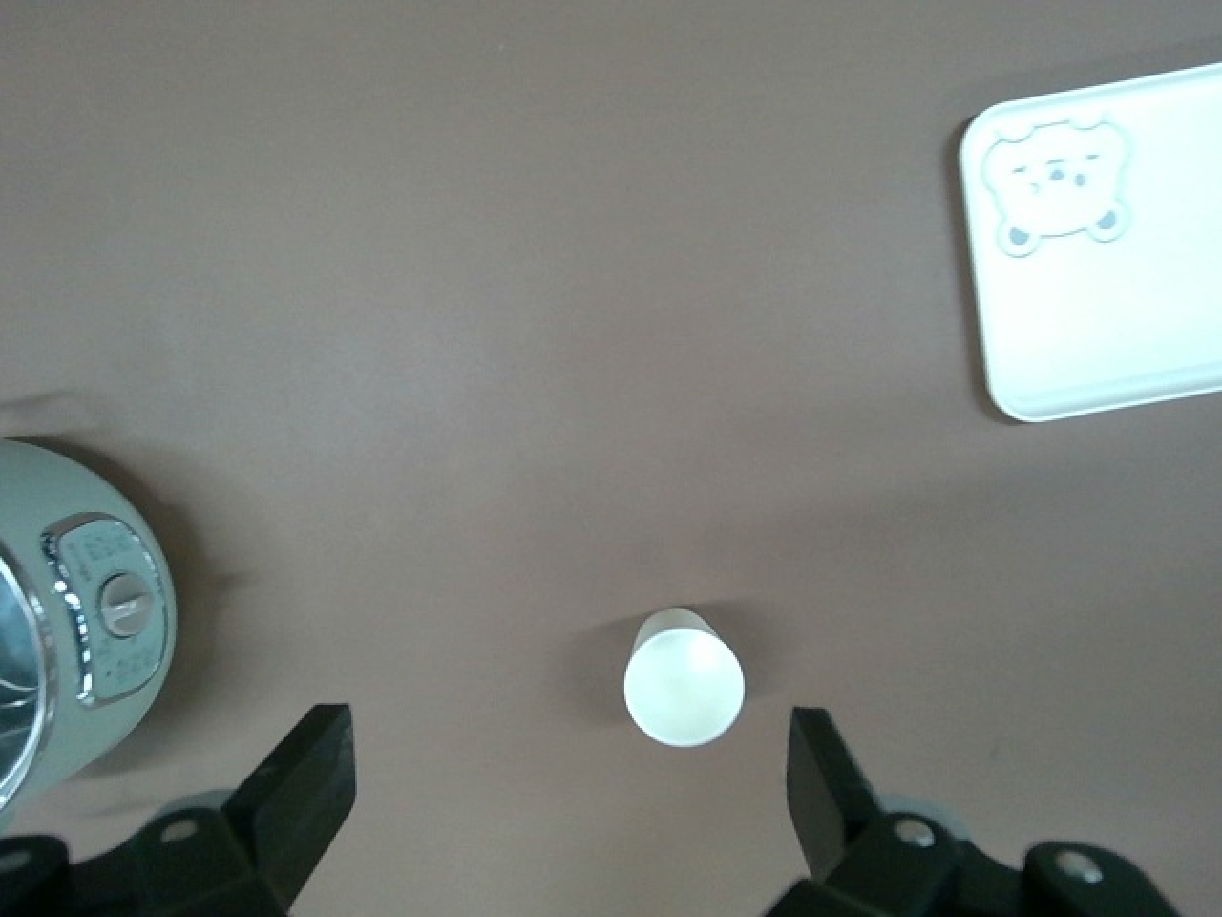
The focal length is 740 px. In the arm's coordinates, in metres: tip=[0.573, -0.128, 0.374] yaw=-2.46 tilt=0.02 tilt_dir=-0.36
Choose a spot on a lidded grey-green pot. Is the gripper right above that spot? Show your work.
Lidded grey-green pot: at (77, 612)
Going straight down, the gripper lands at: (610, 516)
Error right in the image ≈ -0.318 m
Error up in the image ≈ -0.040 m
Image right, in the arm's axes = (cos(yaw), sin(yaw)) = (cos(-2.46), sin(-2.46)) = (-0.777, -0.630)
Image up, in the arm's axes = (-sin(yaw), cos(yaw)) = (0.630, -0.777)
Move = error right × image right + error up × image up = -0.318 × (-0.777, -0.630) + (-0.040) × (0.630, -0.777) = (0.222, 0.231) m
New position = tip + move = (0.573, -0.128) + (0.222, 0.231) = (0.795, 0.103) m
Length of the move = √(0.222² + 0.231²) = 0.320 m
Lined up (within 0.02 m)? 0.320 ≥ 0.02, so no
